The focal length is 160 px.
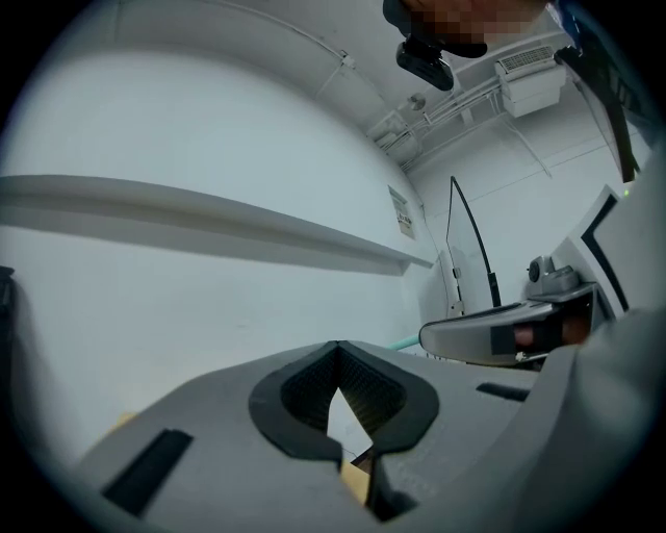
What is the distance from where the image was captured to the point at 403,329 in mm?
1280

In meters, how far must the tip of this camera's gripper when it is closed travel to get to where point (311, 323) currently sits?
0.684

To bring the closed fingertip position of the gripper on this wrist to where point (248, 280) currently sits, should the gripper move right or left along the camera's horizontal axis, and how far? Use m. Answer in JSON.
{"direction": "left", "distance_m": 0.368}

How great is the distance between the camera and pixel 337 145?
1.063 meters

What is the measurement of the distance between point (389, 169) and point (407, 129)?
62.2 centimetres

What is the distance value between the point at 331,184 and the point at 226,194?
0.586 metres

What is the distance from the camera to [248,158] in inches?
21.63

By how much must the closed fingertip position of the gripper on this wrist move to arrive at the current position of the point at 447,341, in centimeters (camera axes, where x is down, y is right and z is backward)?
(0.7, 8.2, 0.8)

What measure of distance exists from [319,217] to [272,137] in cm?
51.4

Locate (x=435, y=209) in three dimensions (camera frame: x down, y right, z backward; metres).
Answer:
(-0.796, 1.425, -1.939)

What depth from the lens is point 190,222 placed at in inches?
19.30

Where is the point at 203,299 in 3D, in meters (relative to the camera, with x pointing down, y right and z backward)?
(0.123, -0.483, -0.473)

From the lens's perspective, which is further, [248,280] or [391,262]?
[391,262]

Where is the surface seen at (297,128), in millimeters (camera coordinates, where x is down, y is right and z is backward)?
(-887, -244, -808)

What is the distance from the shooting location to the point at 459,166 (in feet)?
5.319

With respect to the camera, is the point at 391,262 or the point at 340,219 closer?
the point at 340,219

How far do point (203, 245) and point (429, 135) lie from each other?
10.044 feet

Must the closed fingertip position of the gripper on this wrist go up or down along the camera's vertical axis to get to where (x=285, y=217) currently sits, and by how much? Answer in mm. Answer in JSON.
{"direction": "up", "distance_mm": 260}

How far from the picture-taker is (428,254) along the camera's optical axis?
5.737 feet

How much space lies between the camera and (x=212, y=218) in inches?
21.59

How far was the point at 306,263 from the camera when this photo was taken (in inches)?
32.17

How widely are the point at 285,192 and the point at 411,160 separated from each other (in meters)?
2.399

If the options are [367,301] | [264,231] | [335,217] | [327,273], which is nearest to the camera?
[264,231]

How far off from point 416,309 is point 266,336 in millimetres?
1294

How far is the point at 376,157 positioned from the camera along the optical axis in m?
1.541

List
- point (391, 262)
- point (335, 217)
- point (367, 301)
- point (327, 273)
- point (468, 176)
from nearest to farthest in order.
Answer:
point (335, 217), point (327, 273), point (367, 301), point (391, 262), point (468, 176)
